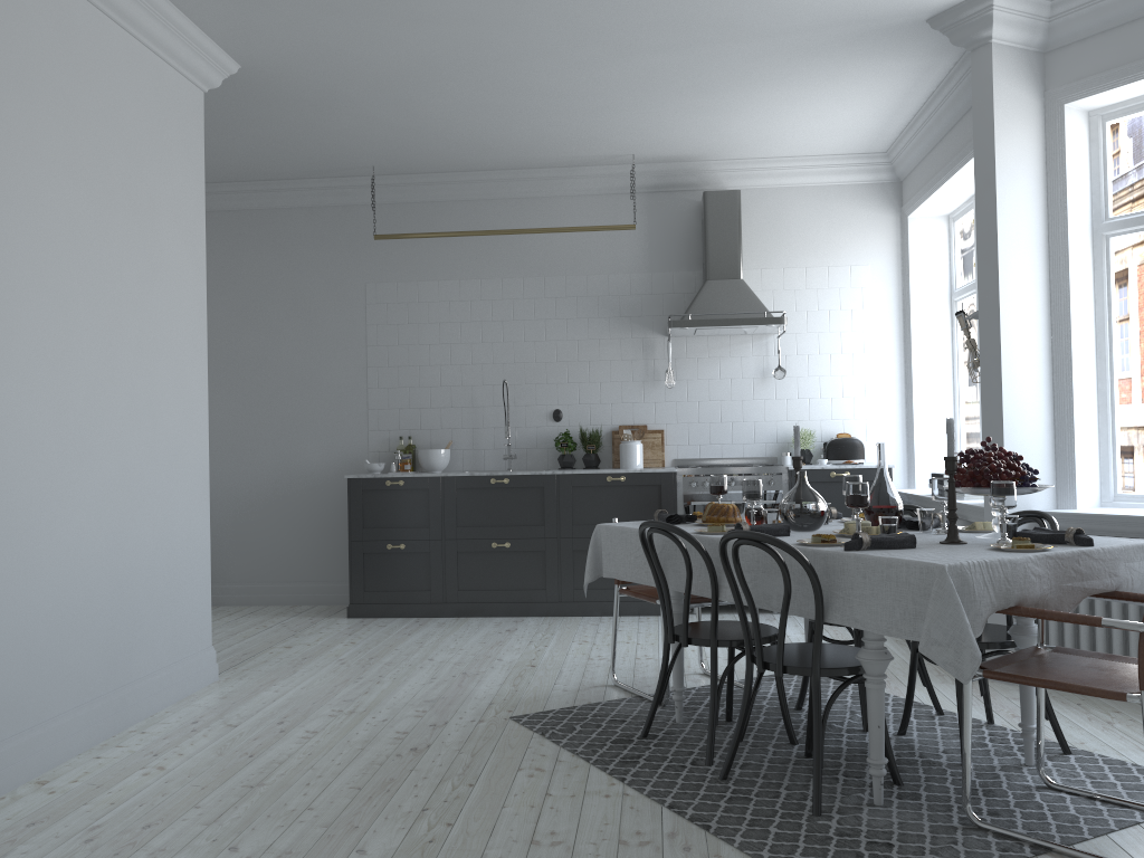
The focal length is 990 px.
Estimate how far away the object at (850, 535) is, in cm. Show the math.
Opposite edges: (834, 535), (893, 534)
True size ≈ 22.2 cm
Size in pixels = √((893 − 834)² + (535 − 534)²) = 59 px
Depth = focal length × true size / size in pixels = 990 × 22.2 / 59 = 372.5 cm
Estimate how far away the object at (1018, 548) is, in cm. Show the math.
Opposite edges: (989, 547), (1054, 547)
True size ≈ 20.8 cm
Size in pixels = 1054 − 989 = 65 px
Depth = focal length × true size / size in pixels = 990 × 20.8 / 65 = 316.8 cm
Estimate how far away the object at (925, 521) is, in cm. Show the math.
Opposite edges: (900, 519), (944, 523)
True size ≈ 17.8 cm
Size in pixels = √((944 − 900)² + (523 − 519)²) = 44 px
Depth = focal length × true size / size in pixels = 990 × 17.8 / 44 = 400.5 cm
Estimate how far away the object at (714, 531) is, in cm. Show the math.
Opposite edges: (693, 533), (730, 529)
True size ≈ 15.2 cm
Size in pixels = √((730 − 693)² + (533 − 529)²) = 37 px
Depth = focal length × true size / size in pixels = 990 × 15.2 / 37 = 406.7 cm
